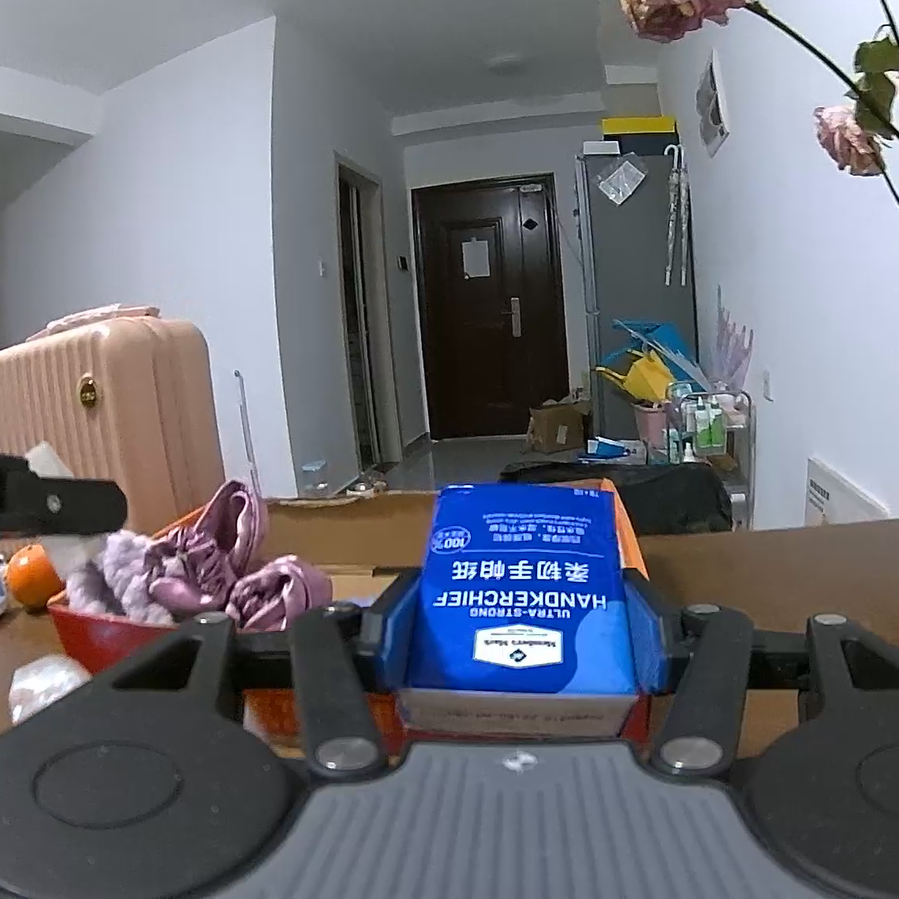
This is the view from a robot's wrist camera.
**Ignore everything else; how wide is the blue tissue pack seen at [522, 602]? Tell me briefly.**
About 46 millimeters, judging by the image.

